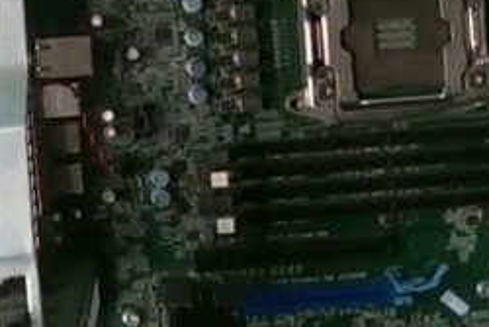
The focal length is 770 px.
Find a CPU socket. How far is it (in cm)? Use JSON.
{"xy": [394, 20], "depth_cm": 35.3}
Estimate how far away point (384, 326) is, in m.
0.357
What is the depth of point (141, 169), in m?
0.355
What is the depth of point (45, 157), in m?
0.337
